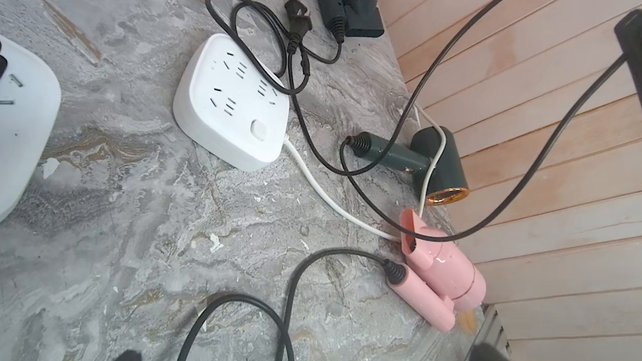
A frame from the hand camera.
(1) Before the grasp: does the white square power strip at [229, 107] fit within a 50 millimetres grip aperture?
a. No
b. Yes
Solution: a
